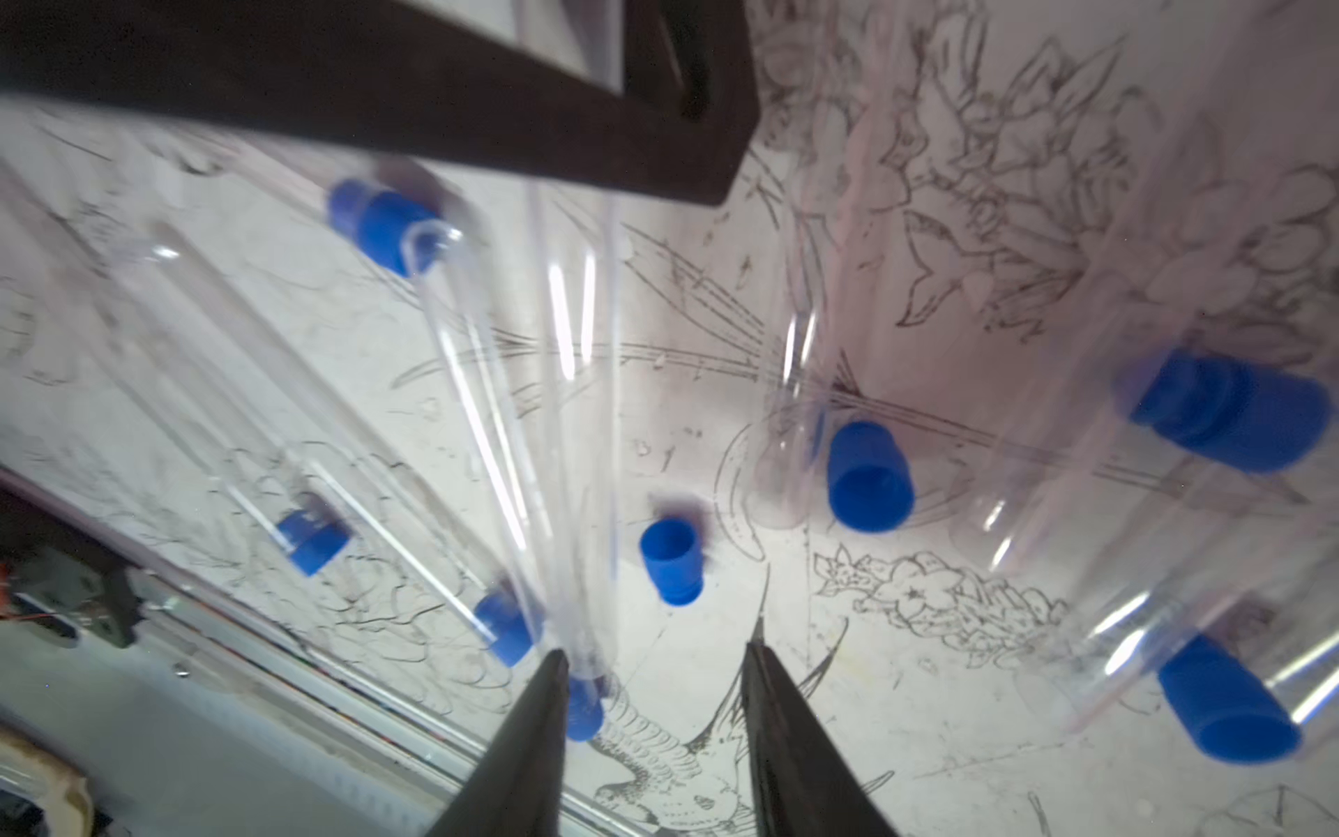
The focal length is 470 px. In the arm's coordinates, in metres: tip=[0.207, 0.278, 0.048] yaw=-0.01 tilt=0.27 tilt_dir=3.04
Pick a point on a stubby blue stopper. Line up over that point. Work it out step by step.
Stubby blue stopper: at (671, 545)
Spot straight below the gripper: (691, 571)
Gap right in the picture ≈ -0.006 m
Gap up in the picture ≈ 0.004 m
Picture right, in the arm's axes = (cos(yaw), sin(yaw)) = (cos(-0.01), sin(-0.01)) = (1.000, -0.010)
Picture up, in the arm's axes = (-sin(yaw), cos(yaw)) = (0.010, 1.000)
Move = gap right × picture right + gap up × picture up = -0.006 × (1.000, -0.010) + 0.004 × (0.010, 1.000) = (-0.006, 0.004) m
New position = tip + move = (0.207, 0.278) + (-0.006, 0.004) = (0.201, 0.282) m
Distance to move = √((-0.006)² + 0.004²) = 0.007 m
Already lined up (within 0.02 m)? 0.007 < 0.02, so yes
